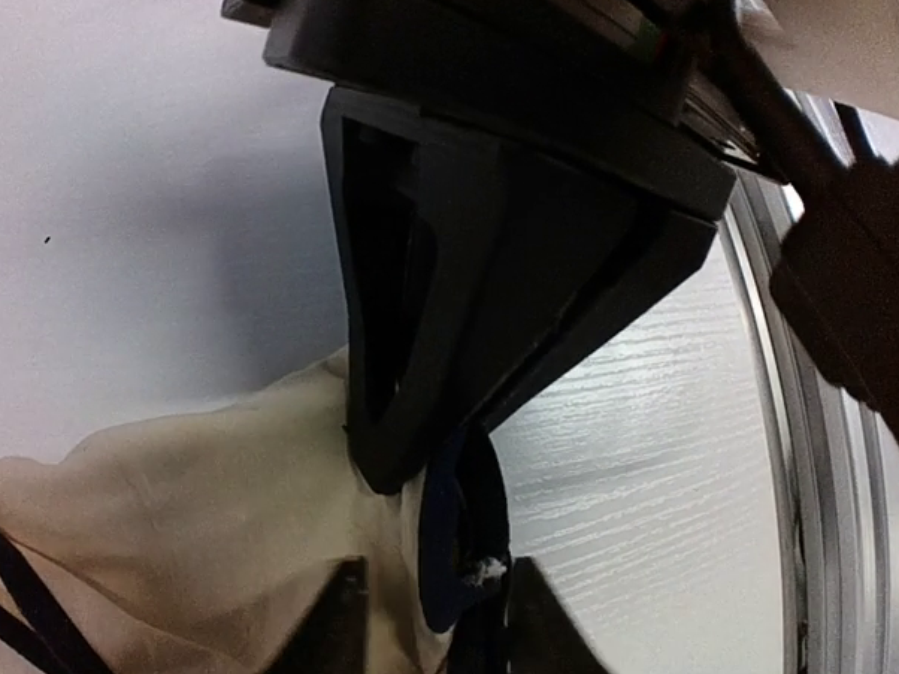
For alignment with the cloth at column 185, row 535, the direction of travel is left.
Moving straight along its axis, the tool tip reaches the level of the cloth at column 185, row 535 after 0.7 cm.
